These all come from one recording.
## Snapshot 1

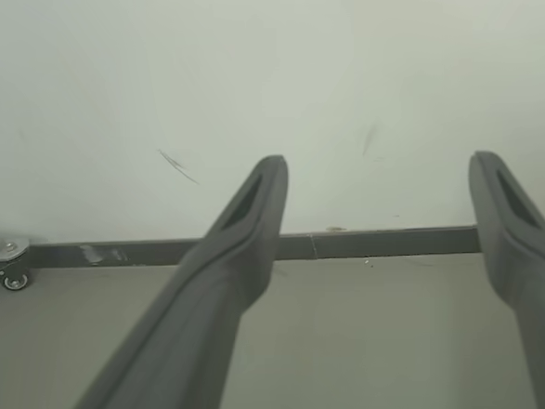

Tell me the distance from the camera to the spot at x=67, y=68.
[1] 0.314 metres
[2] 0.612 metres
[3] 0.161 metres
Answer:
[2] 0.612 metres
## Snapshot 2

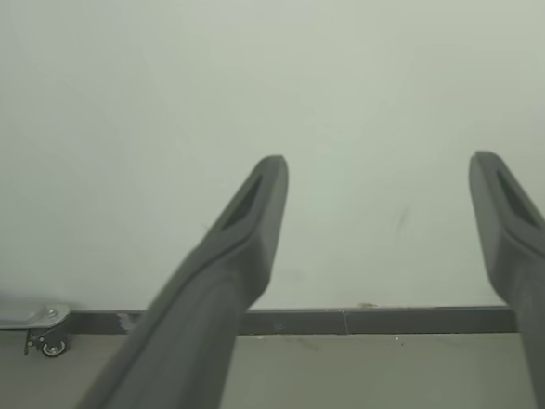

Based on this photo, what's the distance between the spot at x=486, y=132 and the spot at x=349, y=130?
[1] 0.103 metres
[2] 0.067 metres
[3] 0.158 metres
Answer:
[3] 0.158 metres
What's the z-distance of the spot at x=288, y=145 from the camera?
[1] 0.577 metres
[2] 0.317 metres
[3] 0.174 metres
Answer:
[1] 0.577 metres
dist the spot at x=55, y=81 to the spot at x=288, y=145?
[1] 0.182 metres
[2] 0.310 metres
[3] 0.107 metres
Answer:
[2] 0.310 metres
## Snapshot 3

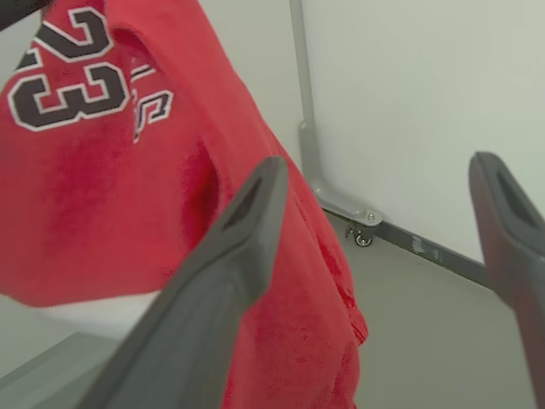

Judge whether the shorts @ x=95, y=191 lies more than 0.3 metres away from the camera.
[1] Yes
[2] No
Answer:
[2] No
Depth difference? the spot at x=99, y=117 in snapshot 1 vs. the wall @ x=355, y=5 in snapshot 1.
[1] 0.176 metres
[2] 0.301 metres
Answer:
[1] 0.176 metres
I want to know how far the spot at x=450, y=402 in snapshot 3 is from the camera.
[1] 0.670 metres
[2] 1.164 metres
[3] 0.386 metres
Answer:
[1] 0.670 metres
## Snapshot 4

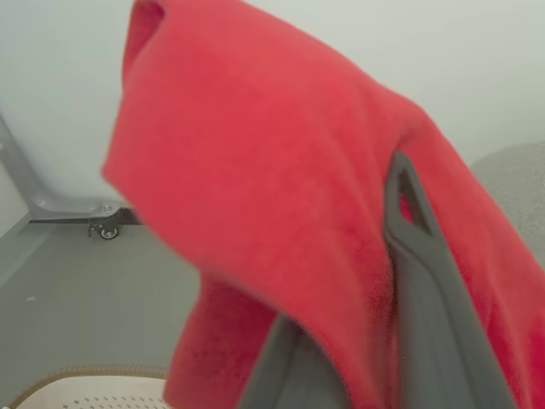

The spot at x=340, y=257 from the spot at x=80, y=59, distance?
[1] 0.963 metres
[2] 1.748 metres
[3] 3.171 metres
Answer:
[1] 0.963 metres
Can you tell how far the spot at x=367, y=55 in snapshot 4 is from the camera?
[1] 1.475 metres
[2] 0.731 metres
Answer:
[2] 0.731 metres
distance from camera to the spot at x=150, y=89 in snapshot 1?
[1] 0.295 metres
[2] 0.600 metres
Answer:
[2] 0.600 metres
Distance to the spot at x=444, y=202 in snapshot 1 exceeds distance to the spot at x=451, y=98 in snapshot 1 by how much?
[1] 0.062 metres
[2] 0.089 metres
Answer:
[2] 0.089 metres
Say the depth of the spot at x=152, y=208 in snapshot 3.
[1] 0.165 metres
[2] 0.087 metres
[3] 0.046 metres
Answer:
[1] 0.165 metres
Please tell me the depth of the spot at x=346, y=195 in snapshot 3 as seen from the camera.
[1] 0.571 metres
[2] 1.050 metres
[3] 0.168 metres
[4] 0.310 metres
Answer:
[2] 1.050 metres
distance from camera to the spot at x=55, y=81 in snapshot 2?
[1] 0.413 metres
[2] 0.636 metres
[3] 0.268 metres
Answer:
[2] 0.636 metres
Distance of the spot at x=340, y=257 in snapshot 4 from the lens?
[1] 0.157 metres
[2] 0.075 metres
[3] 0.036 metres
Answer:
[2] 0.075 metres
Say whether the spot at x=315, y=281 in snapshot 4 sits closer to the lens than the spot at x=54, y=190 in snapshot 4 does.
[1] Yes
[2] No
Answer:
[1] Yes
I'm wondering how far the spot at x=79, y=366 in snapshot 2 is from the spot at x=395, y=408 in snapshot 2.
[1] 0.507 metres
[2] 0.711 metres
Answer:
[1] 0.507 metres
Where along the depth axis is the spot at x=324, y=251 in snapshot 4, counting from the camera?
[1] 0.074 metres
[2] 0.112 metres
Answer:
[1] 0.074 metres
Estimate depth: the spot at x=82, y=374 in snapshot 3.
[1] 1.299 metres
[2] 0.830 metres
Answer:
[2] 0.830 metres
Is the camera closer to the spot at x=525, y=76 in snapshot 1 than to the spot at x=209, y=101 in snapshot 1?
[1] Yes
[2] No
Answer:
[1] Yes
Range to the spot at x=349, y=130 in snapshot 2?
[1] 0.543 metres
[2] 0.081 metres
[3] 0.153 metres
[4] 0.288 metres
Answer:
[1] 0.543 metres
